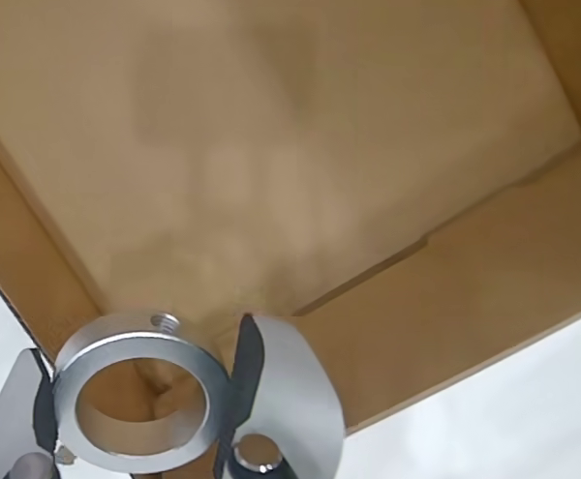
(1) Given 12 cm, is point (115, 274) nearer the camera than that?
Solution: No
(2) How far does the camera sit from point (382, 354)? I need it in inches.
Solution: Roughly 7.0 in from the viewpoint.
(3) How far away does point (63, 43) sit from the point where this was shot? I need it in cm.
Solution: The depth is 19.8 cm.
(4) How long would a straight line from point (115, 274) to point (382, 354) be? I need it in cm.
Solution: Approximately 12.0 cm.
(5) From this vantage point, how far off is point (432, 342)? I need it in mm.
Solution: That's 171 mm.
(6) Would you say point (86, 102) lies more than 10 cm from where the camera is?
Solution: Yes
